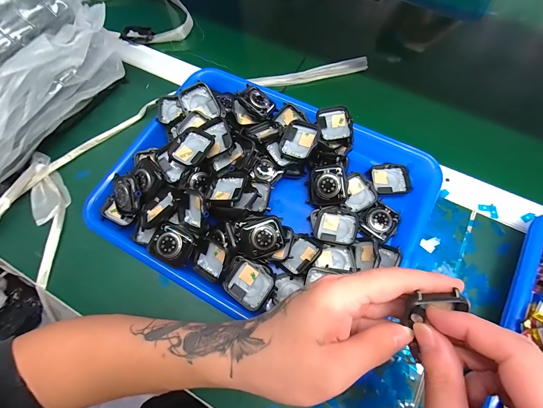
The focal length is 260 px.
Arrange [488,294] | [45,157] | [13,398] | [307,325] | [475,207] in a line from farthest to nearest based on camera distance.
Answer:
[45,157] > [475,207] > [488,294] > [13,398] > [307,325]

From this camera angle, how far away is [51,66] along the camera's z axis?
11.74 inches

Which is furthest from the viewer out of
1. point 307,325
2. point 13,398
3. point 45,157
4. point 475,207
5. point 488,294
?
point 45,157

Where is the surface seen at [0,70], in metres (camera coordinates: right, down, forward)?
(-0.275, -0.135, 0.268)

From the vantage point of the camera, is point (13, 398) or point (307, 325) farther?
point (13, 398)

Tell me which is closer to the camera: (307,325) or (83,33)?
(307,325)

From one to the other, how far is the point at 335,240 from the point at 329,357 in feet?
0.448

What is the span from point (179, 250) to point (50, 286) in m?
0.168

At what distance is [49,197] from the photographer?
321 millimetres

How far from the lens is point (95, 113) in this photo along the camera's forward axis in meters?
0.370

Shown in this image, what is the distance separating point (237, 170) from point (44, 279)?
0.242 meters

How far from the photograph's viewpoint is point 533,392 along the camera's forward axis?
11.4 cm

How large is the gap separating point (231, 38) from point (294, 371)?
2.442 meters

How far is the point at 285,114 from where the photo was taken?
0.323 metres

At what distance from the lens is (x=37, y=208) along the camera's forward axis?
31.7 centimetres

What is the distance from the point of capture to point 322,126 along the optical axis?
307 millimetres

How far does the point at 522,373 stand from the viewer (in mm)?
119

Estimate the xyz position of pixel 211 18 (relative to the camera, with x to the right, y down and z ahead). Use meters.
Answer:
(-0.418, -1.301, 1.853)

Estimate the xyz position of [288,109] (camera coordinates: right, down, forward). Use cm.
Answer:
(2.1, -11.5, 32.2)

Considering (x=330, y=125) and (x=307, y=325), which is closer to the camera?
(x=307, y=325)

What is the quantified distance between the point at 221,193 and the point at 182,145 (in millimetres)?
67

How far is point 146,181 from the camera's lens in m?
0.279

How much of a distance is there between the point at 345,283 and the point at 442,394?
7.7 centimetres
